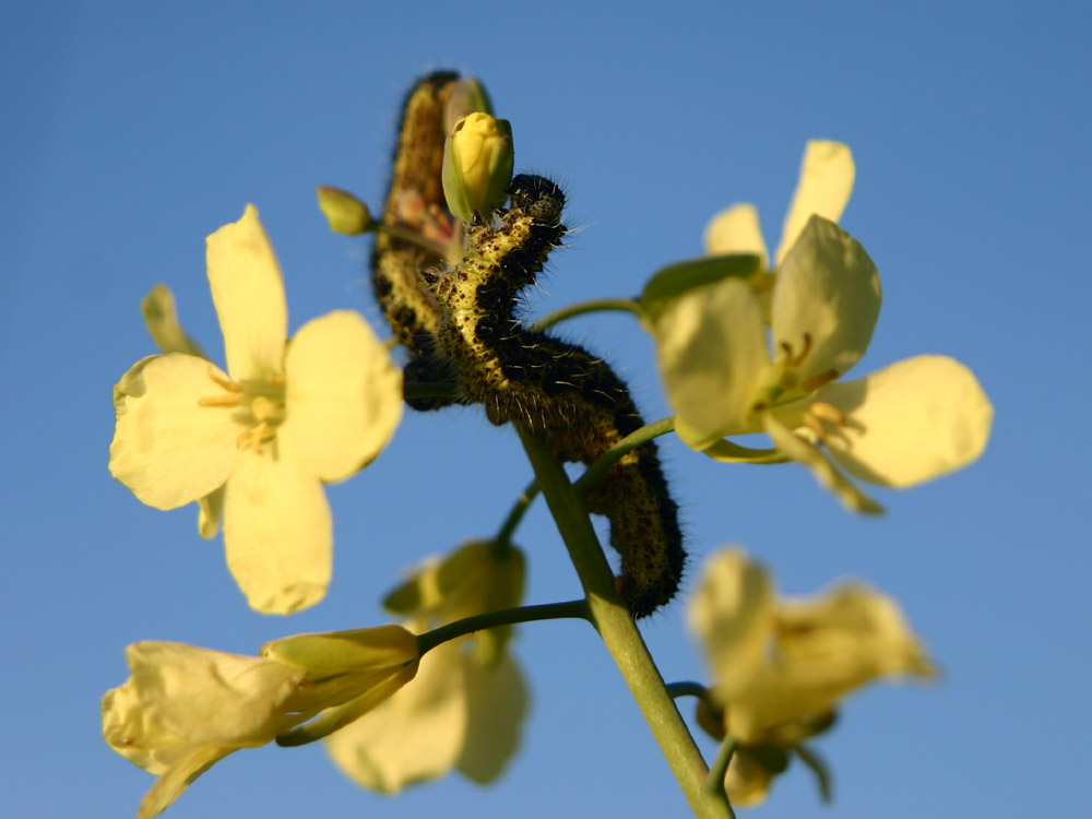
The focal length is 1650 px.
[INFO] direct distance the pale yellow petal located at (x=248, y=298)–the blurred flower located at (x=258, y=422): 0.8 centimetres.
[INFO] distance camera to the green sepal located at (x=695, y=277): 10.3 centimetres.
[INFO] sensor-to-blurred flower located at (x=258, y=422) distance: 10.8 centimetres.
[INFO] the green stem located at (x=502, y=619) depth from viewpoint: 10.9 centimetres.
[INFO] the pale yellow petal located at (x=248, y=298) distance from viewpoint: 10.6 centimetres.
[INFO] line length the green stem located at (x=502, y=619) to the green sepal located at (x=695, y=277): 2.6 centimetres.
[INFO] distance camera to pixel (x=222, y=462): 10.8 centimetres.
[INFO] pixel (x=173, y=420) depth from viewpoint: 11.1 centimetres.
